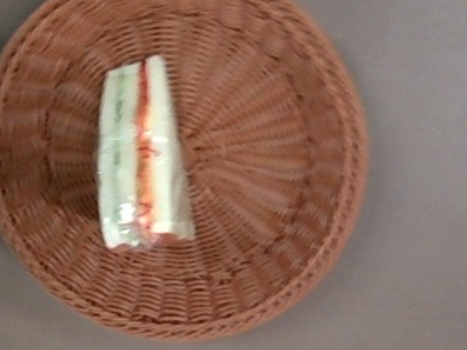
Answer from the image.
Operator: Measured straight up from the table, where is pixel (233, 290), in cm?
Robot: about 3.1 centimeters
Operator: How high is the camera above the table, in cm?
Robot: about 53.0 centimeters
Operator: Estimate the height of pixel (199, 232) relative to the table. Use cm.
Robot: about 1.6 centimeters
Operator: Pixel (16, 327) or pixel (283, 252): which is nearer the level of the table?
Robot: pixel (16, 327)
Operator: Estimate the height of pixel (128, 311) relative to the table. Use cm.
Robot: about 4.6 centimeters
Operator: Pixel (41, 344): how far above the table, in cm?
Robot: about 0.0 centimeters
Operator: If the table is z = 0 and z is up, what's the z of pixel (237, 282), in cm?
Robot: about 2.6 centimeters
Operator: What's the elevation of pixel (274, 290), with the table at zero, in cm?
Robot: about 4.9 centimeters
